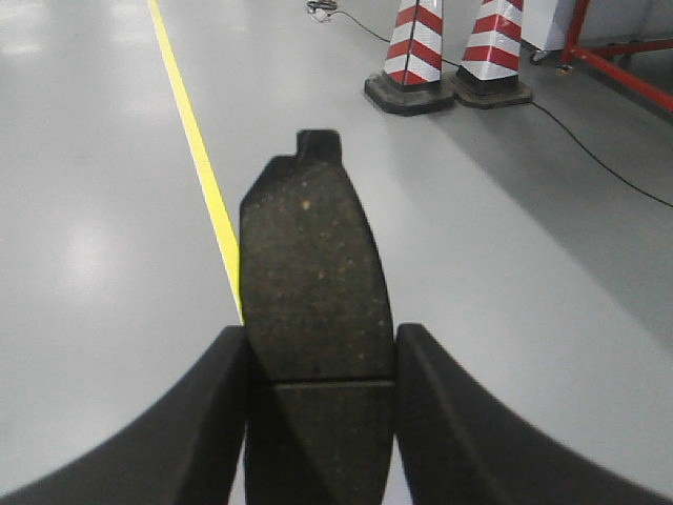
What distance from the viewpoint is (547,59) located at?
2811mm

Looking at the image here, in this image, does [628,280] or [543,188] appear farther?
[543,188]

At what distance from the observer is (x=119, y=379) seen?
1.247 m

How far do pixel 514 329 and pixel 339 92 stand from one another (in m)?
1.507

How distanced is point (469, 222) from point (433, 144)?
51.5 cm

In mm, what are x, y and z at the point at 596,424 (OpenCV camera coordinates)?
(629, 448, 1202)

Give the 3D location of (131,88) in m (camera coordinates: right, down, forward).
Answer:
(-0.897, -0.663, 2.451)

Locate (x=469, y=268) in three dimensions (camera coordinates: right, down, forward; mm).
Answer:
(448, 119, 1591)

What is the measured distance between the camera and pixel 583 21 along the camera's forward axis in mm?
2603

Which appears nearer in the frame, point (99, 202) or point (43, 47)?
point (99, 202)

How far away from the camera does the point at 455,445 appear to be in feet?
0.278

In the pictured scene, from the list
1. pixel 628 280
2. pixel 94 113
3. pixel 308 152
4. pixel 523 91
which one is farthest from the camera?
pixel 523 91

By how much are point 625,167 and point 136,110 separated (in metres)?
2.046

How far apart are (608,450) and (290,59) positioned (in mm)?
2309

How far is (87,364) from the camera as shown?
127.7cm

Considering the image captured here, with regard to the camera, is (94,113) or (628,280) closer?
(628,280)

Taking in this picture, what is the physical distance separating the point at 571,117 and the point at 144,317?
6.650ft

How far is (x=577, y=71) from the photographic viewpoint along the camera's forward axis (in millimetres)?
2785

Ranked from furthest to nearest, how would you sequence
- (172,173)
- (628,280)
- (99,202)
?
(172,173)
(99,202)
(628,280)

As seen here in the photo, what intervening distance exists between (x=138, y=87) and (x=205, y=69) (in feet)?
1.188

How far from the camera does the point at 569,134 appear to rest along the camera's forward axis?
88.69 inches

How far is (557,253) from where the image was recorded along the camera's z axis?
5.456ft

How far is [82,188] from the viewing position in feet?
6.028
